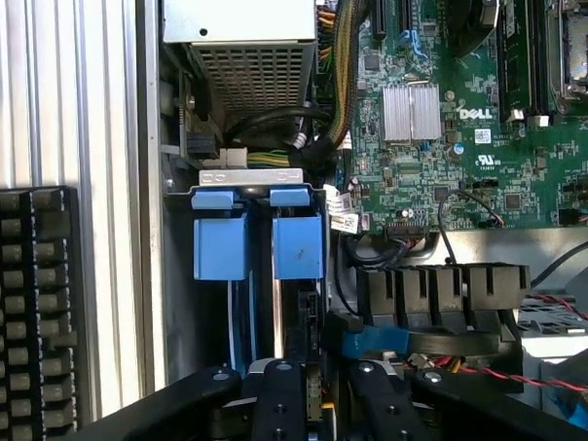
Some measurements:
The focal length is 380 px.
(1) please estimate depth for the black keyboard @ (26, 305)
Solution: 28.2 cm, roughly.
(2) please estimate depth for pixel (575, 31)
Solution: 31.1 cm, roughly.
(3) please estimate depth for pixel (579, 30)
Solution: 31.1 cm, roughly.
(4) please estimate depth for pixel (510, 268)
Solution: 23.2 cm, roughly.
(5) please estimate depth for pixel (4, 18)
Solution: 32.1 cm, roughly.
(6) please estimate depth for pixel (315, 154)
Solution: 23.6 cm, roughly.
